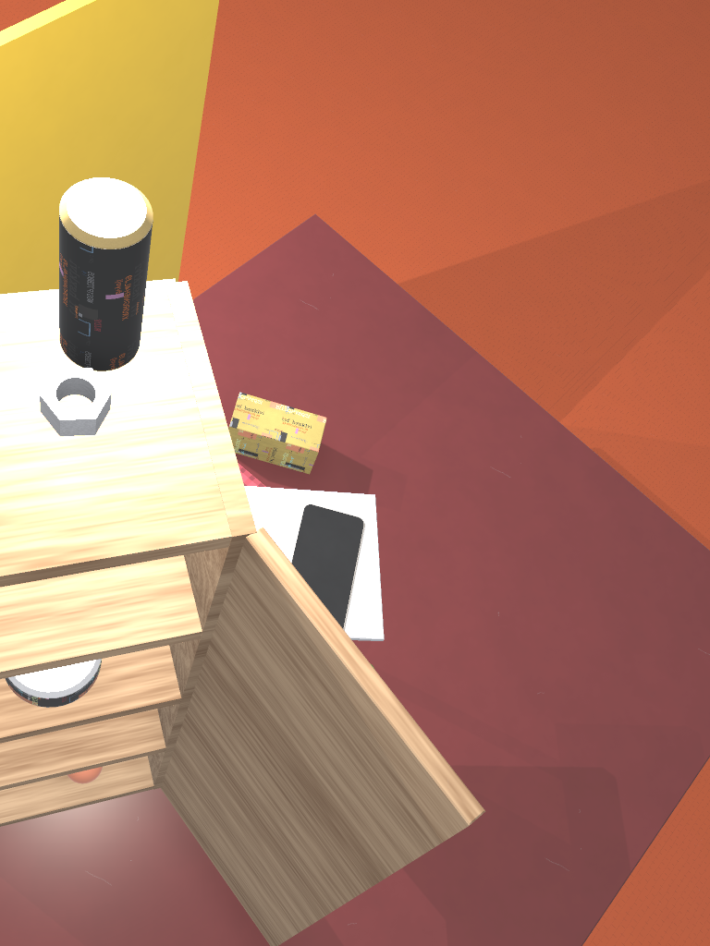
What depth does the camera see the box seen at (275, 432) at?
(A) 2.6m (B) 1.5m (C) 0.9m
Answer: (B)
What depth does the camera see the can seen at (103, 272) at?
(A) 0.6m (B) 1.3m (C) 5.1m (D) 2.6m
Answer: (A)
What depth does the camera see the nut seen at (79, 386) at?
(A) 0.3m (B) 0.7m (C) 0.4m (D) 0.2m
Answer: (B)
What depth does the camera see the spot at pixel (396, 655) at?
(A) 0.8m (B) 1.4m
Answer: (B)
